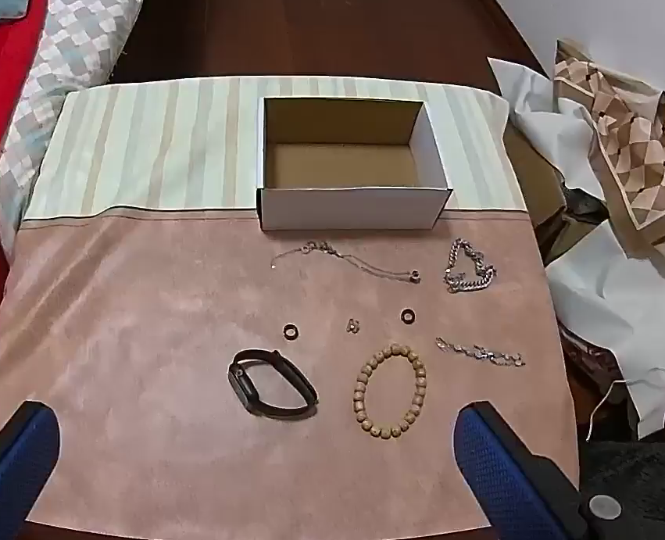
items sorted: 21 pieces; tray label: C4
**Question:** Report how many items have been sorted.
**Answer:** 21 pieces

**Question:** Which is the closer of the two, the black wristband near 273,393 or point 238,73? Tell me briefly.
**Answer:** The black wristband near 273,393, by the look of it.

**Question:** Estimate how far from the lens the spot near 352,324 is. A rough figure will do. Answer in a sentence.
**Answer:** It's about 44 centimeters away.

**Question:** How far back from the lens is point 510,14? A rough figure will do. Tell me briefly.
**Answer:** 137 centimeters from the camera.

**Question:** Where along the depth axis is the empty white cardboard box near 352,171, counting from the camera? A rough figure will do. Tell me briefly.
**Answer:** 52 centimeters.

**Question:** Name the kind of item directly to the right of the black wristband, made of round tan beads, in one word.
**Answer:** bracelet

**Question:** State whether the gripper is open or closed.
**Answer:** open

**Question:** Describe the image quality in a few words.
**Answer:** slightly soft and grainy

